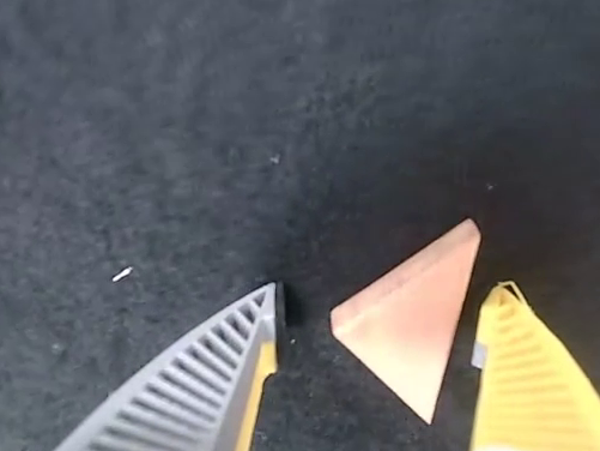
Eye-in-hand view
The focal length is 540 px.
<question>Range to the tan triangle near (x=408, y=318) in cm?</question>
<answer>The depth is 11.1 centimetres.</answer>
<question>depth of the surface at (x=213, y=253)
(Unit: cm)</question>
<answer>The camera is 10.6 centimetres from the surface at (x=213, y=253).</answer>
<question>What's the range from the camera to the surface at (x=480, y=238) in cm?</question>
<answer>10.3 centimetres, roughly.</answer>
